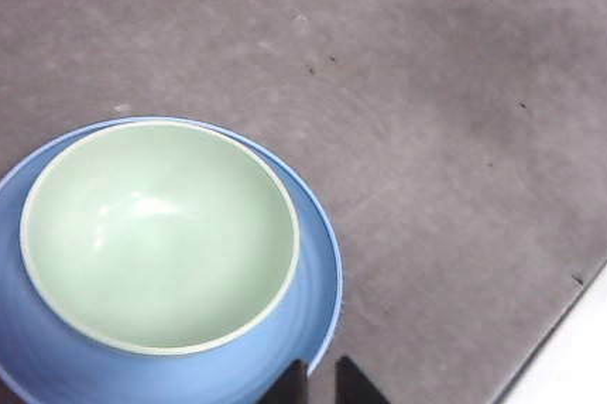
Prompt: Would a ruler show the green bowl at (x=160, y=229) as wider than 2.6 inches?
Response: Yes

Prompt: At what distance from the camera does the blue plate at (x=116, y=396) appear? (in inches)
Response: Around 12.8 inches

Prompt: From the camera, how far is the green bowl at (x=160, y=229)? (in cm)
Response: Around 38.4 centimetres

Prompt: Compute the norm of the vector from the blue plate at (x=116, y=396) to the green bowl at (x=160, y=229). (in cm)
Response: Around 10.2 centimetres

